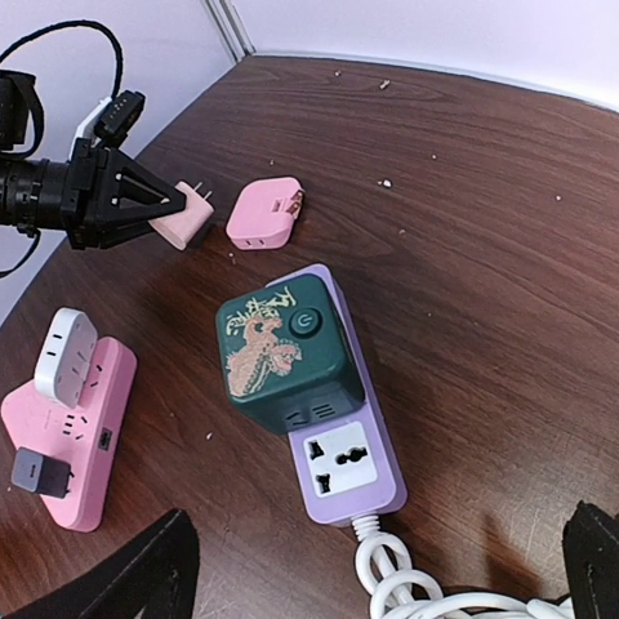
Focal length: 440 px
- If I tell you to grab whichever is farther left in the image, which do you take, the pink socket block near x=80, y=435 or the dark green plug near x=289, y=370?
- The pink socket block.
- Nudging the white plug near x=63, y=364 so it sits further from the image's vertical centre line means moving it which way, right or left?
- Left.
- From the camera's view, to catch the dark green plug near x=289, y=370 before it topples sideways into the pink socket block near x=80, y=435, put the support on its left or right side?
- Left.
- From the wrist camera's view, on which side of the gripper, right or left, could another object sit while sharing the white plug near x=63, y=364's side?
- Left.
